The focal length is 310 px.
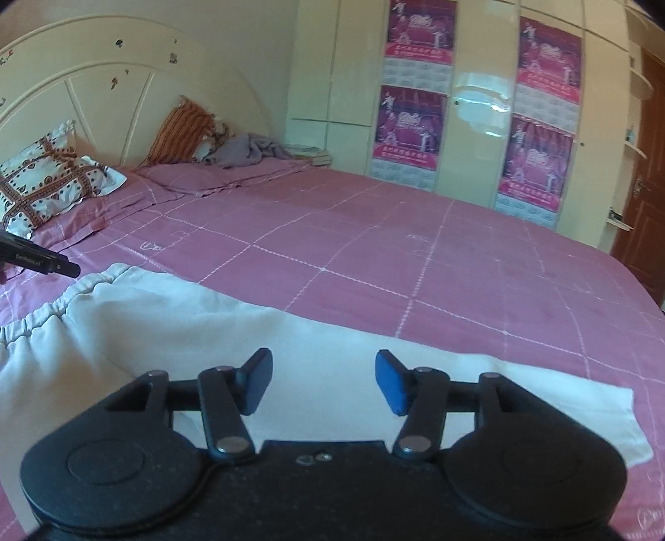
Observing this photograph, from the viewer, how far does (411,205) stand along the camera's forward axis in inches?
36.62

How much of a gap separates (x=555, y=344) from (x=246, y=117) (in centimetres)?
161.8

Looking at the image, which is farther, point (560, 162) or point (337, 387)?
point (560, 162)

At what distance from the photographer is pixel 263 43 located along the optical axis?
50.85 inches

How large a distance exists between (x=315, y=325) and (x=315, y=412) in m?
0.130

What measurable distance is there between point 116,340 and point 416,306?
0.394 metres

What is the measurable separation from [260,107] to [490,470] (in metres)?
1.828

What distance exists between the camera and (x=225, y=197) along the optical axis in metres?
0.781

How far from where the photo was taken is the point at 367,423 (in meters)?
0.260

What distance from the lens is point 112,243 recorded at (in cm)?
53.6

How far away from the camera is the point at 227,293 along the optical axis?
429mm

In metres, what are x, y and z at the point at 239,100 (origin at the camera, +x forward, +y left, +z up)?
(1.317, 0.452, 0.920)

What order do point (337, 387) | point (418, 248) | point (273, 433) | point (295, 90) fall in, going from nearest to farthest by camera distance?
point (273, 433) < point (337, 387) < point (418, 248) < point (295, 90)

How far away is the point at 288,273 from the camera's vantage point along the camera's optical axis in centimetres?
48.2

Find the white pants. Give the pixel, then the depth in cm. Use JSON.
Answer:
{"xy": [174, 325], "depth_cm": 32.1}

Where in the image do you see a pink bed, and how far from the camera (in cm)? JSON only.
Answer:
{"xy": [374, 266], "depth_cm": 52.0}

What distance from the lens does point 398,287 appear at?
47.2 cm

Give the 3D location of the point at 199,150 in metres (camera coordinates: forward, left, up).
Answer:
(1.064, 0.511, 0.524)

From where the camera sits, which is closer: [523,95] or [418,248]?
[418,248]
